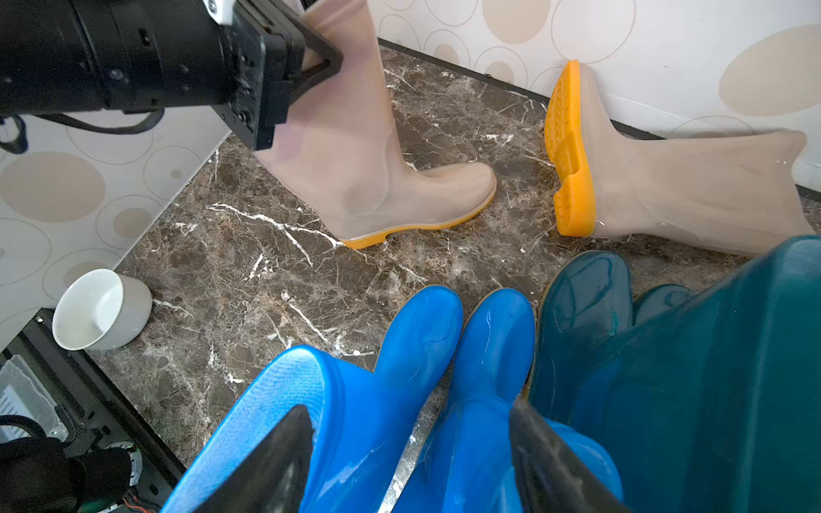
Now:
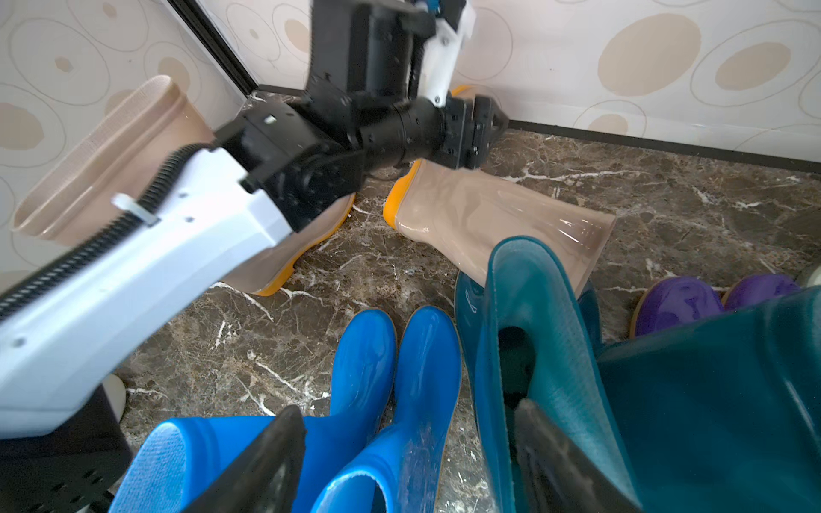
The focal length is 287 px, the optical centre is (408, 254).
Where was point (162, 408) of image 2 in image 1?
[187, 327]
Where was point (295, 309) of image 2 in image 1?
[337, 260]
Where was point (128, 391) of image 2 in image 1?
[155, 302]
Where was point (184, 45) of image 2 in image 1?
out of view
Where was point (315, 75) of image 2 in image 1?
moved
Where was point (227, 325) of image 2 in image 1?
[264, 259]
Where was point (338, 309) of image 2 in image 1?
[382, 270]
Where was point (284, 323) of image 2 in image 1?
[323, 271]
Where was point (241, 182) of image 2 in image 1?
moved
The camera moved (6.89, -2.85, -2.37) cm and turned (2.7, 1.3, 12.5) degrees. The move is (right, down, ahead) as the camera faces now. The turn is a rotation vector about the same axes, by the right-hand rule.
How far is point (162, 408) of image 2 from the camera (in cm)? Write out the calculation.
In image 1: (187, 327)
Lens distortion: small, but non-square pixels can throw off triangulation
Depth ≈ 44.3 cm
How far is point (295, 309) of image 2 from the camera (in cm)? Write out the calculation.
In image 1: (337, 260)
Lens distortion: small
Without the rotation = (337, 260) rotated by (-2.7, -1.3, -12.5) degrees = (334, 290)
Disparity in x = 334 − 295 = 39 px
Pixels from centre = 334 − 408 = -74 px
Depth = (focal length × move right − pixels from centre × move ahead) / disparity = (287 × 6.89 − (-74) × (-2.37)) / 39 = (1977.43 − 175.38) / 39 = 1802.05 / 39 = 46.2 cm
